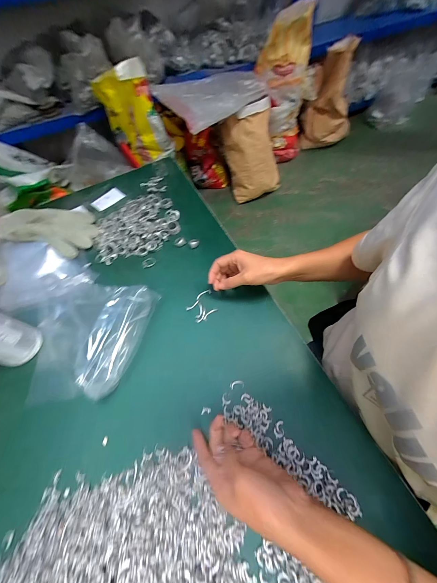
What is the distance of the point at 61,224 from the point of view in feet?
1.662

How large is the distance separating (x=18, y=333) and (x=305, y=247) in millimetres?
1504

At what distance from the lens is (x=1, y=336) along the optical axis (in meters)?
0.350

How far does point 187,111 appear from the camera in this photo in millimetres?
1199

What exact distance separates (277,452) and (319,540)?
0.120 m

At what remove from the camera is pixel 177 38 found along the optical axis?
132.4 centimetres

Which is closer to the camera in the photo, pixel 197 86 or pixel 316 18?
pixel 197 86

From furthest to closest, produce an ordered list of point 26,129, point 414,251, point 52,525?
point 26,129 > point 52,525 > point 414,251

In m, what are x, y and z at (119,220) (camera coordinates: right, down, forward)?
(-0.239, -0.172, 0.548)

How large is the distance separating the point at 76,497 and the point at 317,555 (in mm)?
297

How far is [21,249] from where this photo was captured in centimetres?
48.0

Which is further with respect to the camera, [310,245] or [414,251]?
[310,245]

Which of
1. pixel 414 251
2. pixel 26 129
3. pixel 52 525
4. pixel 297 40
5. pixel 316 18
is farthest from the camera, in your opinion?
pixel 316 18

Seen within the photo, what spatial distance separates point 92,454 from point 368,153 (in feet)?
7.714

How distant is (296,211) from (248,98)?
0.725m

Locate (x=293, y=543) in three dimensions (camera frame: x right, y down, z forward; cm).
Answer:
(6.3, 21.0, 19.6)

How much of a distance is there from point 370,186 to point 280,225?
72.6 cm

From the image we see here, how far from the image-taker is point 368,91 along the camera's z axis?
1924 mm

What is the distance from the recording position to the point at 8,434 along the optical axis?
0.360m

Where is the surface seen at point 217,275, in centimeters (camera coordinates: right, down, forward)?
(-0.2, -2.9, 41.0)

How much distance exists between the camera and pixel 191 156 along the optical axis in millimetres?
1524

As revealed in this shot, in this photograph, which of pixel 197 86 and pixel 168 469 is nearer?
pixel 168 469

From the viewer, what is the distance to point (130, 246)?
0.509 m
